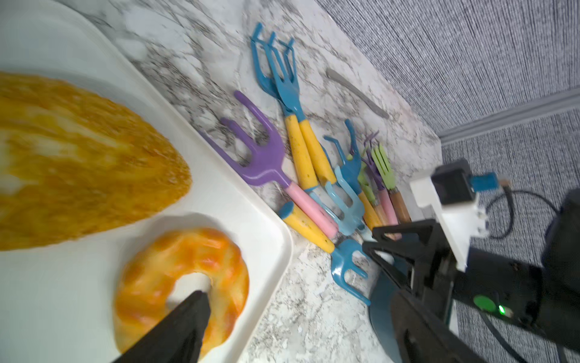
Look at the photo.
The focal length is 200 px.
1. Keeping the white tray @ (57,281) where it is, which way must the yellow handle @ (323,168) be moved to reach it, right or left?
left
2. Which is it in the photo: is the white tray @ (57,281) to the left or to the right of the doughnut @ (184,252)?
left
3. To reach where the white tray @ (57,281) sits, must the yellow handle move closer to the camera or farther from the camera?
closer
